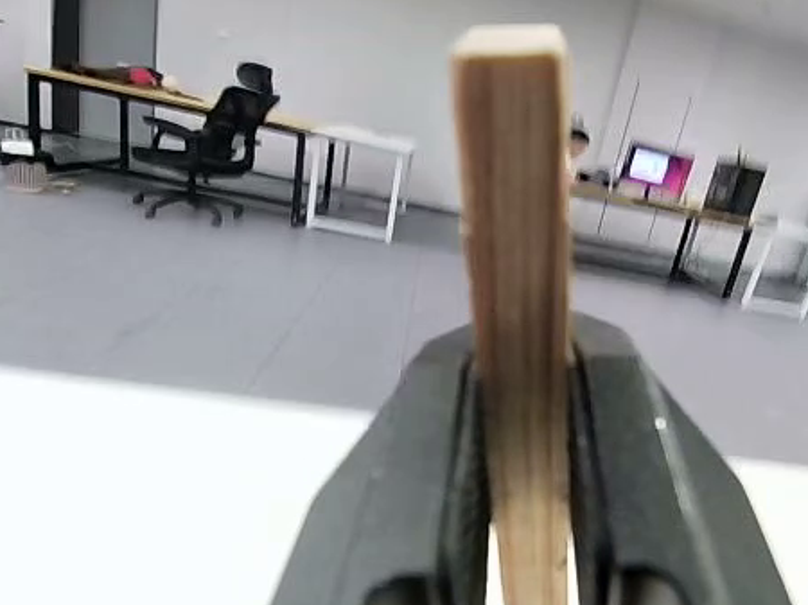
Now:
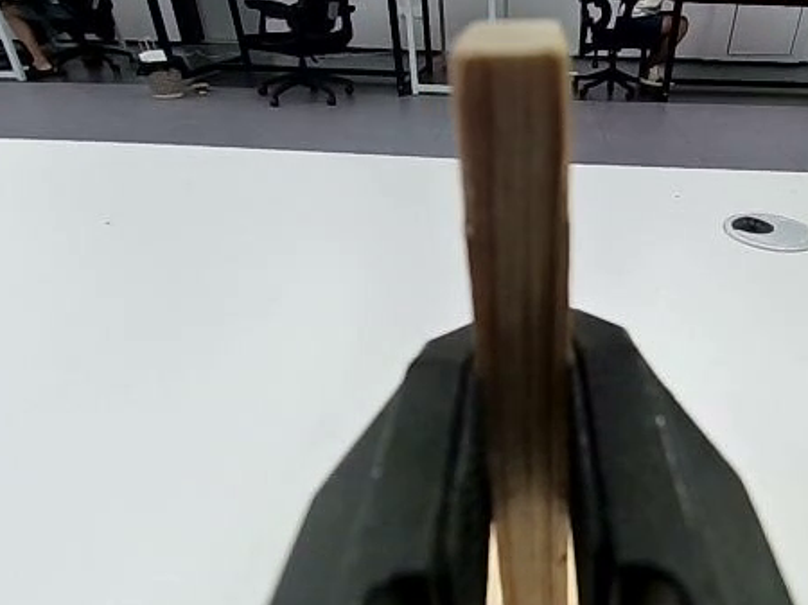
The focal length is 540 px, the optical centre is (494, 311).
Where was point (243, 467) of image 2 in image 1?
out of view
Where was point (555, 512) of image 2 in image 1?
moved
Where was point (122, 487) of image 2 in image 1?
out of view
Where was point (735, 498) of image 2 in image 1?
on the gripper
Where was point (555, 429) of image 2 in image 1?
on the gripper
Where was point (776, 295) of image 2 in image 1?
out of view
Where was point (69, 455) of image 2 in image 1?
out of view
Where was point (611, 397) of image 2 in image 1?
on the gripper
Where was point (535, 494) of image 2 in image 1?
moved
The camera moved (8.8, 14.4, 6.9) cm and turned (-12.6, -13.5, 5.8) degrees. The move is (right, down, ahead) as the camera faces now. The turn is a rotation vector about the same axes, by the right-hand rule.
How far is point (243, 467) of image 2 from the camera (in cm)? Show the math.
In image 1: out of view, so can't triangulate
Estimated depth ≈ 18.5 cm
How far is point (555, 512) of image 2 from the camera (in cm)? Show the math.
In image 1: it moved, so can't triangulate
Estimated depth ≈ 7.9 cm
